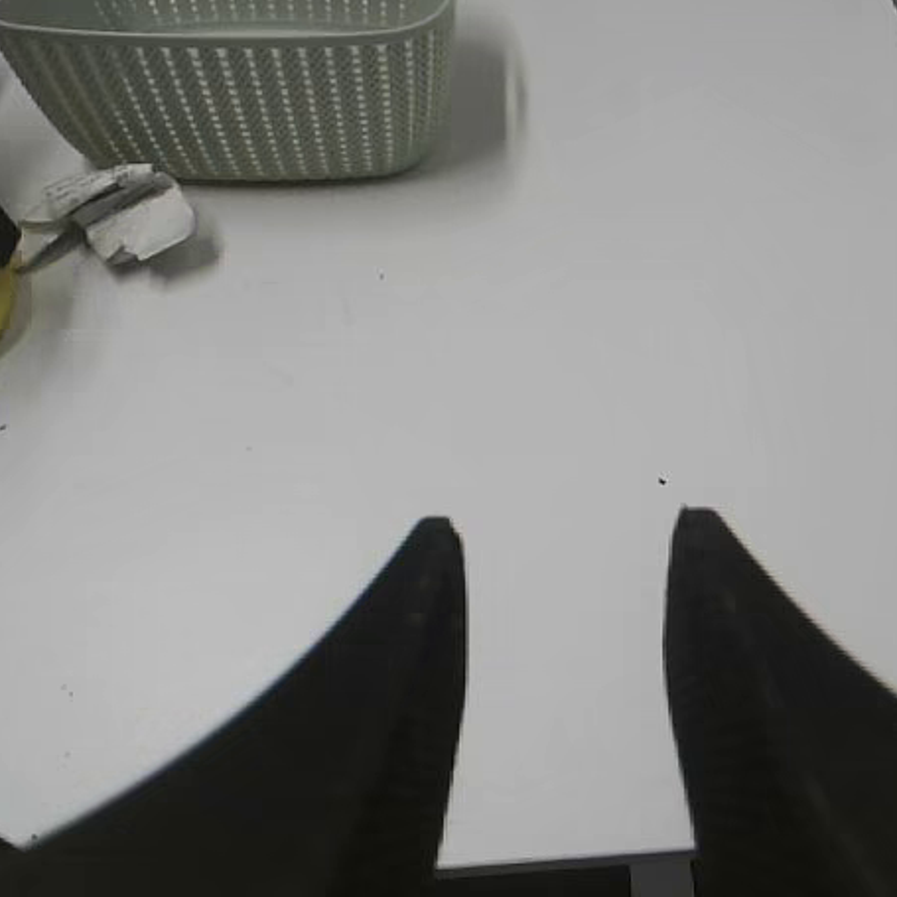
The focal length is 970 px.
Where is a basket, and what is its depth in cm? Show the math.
Position in the image: (204, 64)
Edges: (12, 66), (448, 66)
Size in pixels = 448 − 12 = 436 px
Real size ≈ 18.7 cm
Distance = focal length × real size / size in pixels = 970 × 18.7 / 436 = 41.6 cm
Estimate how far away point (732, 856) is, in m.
0.088
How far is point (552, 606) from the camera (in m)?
0.362
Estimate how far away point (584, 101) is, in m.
0.537
